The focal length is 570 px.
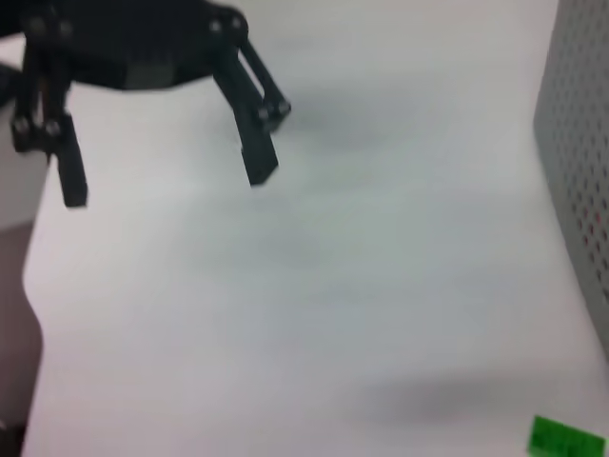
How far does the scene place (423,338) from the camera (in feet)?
1.025

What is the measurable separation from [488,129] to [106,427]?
0.298 metres

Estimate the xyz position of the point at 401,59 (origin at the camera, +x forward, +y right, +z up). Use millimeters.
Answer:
(440, 69, 131)

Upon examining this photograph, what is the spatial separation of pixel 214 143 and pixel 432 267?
18.2 centimetres

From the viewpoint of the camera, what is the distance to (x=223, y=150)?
411mm

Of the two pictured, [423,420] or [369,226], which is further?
[369,226]

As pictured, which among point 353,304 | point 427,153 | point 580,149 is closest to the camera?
point 580,149

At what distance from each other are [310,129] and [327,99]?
0.101ft

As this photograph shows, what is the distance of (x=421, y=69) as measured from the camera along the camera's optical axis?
43.1 cm

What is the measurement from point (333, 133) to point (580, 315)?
19.6 cm

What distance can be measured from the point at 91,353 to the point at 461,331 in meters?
0.209

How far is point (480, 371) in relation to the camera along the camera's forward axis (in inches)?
11.77

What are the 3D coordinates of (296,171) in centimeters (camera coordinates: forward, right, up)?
(39.1, -0.9, 4.1)

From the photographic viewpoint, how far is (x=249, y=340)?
32.6 cm

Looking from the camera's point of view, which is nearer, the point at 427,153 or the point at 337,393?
the point at 337,393

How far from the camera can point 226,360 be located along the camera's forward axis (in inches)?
12.64

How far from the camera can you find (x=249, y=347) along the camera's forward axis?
32.4 centimetres

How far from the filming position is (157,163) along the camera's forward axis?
0.412 metres

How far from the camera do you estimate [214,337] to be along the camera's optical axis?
33.0cm

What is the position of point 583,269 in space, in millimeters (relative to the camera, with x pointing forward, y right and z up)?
(297, 139, -19)

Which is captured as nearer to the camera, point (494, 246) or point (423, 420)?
point (423, 420)

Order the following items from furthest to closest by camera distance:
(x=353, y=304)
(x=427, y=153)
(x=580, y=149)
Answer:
(x=427, y=153), (x=353, y=304), (x=580, y=149)

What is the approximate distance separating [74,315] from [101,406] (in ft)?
0.203
